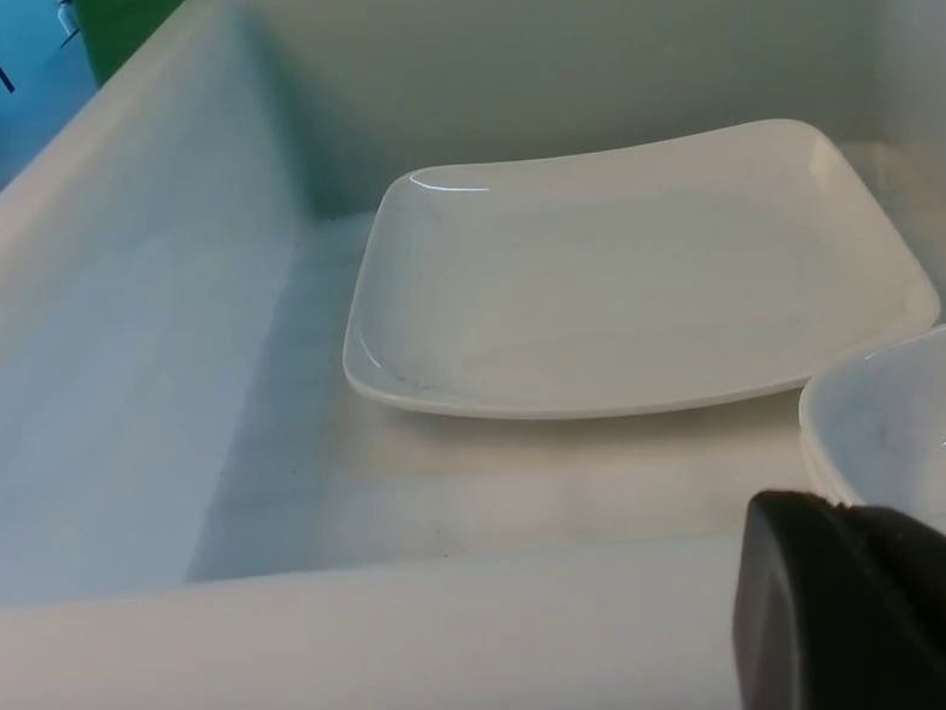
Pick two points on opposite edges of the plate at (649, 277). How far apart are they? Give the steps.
Real size ≈ 22.9 cm
Opposite edges: (350, 317), (901, 240)
Apparent size = √((901 − 350)² + (317 − 240)²) = 556 px
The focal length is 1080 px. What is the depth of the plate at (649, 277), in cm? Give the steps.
Distance from the camera = focal length × real size / apparent size = 1080 × 22.9 / 556 = 44.5 cm
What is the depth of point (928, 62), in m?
0.500
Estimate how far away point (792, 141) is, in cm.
52.9
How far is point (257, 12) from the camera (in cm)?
55.3
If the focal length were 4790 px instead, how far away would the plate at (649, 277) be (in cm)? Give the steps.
Distance from the camera = focal length × real size / apparent size = 4790 × 22.9 / 556 = 197.3 cm
